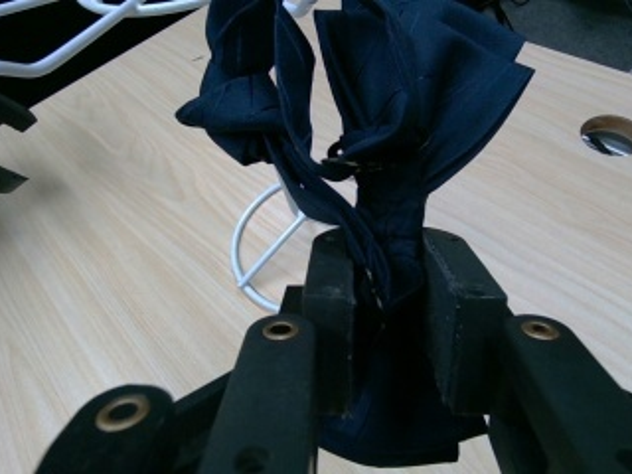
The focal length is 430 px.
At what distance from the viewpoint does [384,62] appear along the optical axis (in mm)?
89

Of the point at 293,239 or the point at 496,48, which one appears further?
the point at 293,239

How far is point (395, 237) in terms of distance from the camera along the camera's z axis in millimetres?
94

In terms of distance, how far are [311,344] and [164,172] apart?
0.39 metres

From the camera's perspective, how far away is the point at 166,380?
0.965ft

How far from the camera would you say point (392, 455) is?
0.289 ft

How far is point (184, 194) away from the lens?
396mm

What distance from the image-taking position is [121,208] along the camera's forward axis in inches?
15.90

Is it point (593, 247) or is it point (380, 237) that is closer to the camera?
point (380, 237)

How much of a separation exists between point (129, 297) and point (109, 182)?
14.2cm

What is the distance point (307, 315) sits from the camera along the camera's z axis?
7.6 centimetres

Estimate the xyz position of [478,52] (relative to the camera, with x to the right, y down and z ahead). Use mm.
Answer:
(35, -39, 89)

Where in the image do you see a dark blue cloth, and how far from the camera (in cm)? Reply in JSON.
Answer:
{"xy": [403, 89], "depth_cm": 8.7}

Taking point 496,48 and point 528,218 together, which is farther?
point 528,218

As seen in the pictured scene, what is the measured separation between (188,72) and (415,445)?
1.694 ft

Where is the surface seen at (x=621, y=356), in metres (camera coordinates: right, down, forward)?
(0.182, 0.071, 0.242)

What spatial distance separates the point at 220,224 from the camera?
1.202 feet

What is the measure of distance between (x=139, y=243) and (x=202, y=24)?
350mm
